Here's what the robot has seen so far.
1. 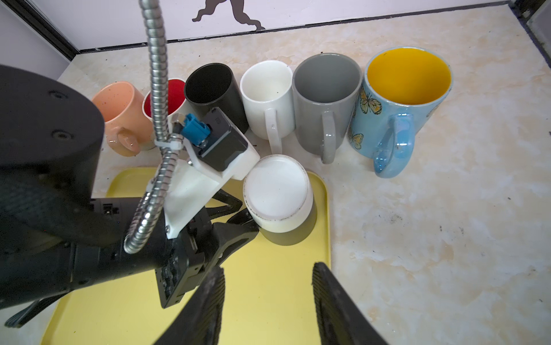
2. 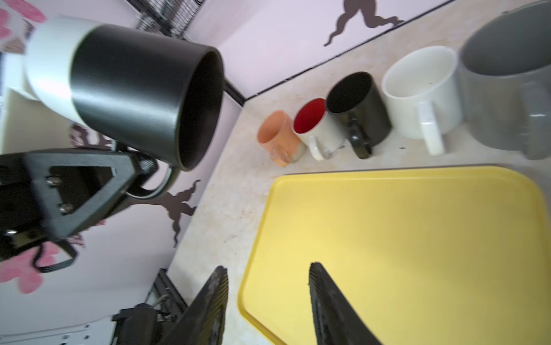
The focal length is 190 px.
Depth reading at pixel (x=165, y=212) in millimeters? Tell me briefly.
Somewhere near 720mm.

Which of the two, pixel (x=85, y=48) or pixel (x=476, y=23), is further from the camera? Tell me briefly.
Probably pixel (x=476, y=23).

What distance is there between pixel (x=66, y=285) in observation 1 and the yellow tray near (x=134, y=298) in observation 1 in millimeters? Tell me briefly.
About 197mm apart.

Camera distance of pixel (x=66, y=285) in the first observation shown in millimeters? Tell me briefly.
Approximately 119mm.

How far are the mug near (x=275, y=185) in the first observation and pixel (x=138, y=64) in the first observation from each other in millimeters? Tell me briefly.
approx 553mm

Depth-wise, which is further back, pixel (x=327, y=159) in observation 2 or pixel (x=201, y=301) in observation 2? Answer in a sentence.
That would be pixel (x=327, y=159) in observation 2.

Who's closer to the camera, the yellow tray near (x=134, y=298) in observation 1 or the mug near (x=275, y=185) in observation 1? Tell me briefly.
Going with the mug.

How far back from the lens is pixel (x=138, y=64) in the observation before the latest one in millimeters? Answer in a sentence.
The camera is 522mm from pixel (x=138, y=64) in the observation before the latest one.

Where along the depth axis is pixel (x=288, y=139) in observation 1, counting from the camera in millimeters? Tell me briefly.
Close to 339mm.

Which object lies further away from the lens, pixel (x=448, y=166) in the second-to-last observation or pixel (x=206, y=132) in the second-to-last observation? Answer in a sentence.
That would be pixel (x=448, y=166) in the second-to-last observation.

